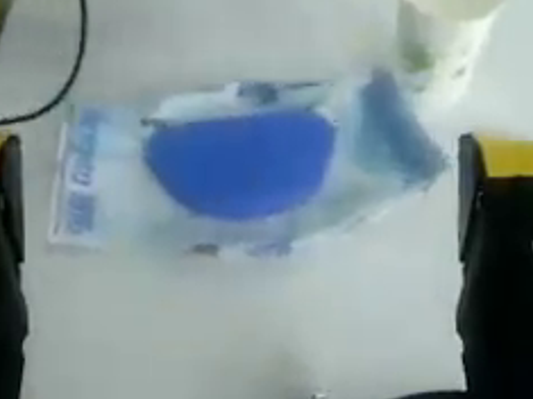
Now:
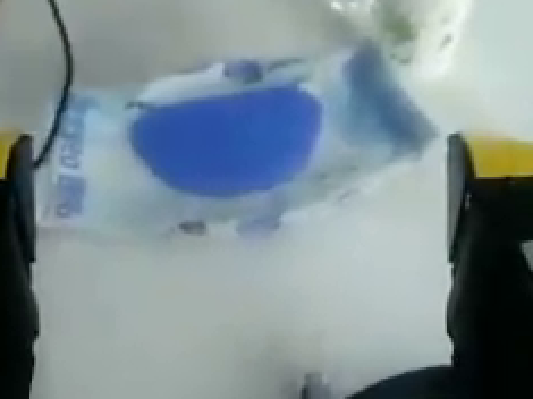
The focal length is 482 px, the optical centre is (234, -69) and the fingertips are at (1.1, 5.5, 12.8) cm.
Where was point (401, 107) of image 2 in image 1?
[413, 136]
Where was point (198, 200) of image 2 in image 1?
[210, 222]
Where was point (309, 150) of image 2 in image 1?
[322, 175]
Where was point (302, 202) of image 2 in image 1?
[314, 228]
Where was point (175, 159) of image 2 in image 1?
[189, 179]
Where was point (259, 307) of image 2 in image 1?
[268, 330]
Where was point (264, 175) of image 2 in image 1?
[276, 199]
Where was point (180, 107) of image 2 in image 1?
[194, 126]
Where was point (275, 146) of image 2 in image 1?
[288, 169]
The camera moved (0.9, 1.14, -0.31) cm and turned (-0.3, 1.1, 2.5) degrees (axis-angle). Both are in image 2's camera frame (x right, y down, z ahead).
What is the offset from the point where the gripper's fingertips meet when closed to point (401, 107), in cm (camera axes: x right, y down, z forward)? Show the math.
Same point in image 1: (413, 136)
Lens distortion: too large to triangulate
Depth by eye ≈ 24.6 cm
Right of the camera ≈ 9.3 cm
Down from the camera ≈ 9.9 cm
From the fingertips = (right, down, depth) − fingertips = (9.3, 9.9, 24.6) − (1.1, 5.5, 12.8) = (8.2, 4.4, 11.8) cm
Between the fingers? no
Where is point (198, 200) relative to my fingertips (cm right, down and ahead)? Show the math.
Same point in image 1: (210, 222)
Lens distortion: too large to triangulate
Depth by eye ≈ 22.1 cm
Right of the camera ≈ -1.9 cm
Down from the camera ≈ 14.0 cm
From the fingertips = (right, down, depth) − fingertips = (-1.9, 14.0, 22.1) − (1.1, 5.5, 12.8) = (-3.0, 8.5, 9.3) cm
Between the fingers? no
